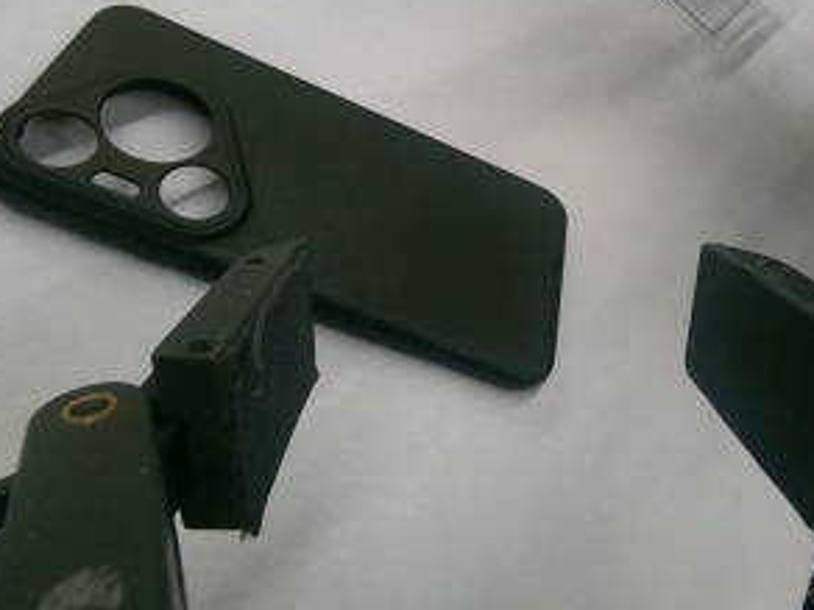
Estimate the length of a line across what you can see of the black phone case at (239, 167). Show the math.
True size ≈ 16.3 cm
Endpoints: (29, 90), (560, 286)
Apparent size = √((560 - 29)² + (286 - 90)²) = 566 px
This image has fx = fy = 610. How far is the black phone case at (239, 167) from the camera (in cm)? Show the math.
Distance = focal length × true size / apparent size = 610 × 16.3 / 566 = 17.6 cm
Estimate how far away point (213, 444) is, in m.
0.070
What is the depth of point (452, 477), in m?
0.163
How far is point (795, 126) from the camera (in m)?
0.329
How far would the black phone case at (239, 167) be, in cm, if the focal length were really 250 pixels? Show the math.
Distance = focal length × true size / apparent size = 250 × 16.3 / 566 = 7.2 cm
